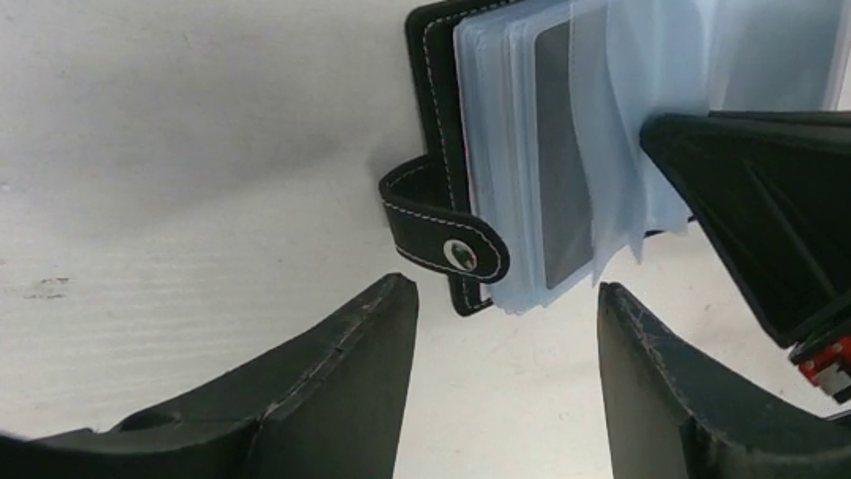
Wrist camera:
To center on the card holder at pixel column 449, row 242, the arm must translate left.
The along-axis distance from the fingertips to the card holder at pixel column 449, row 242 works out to 2.1 centimeters.
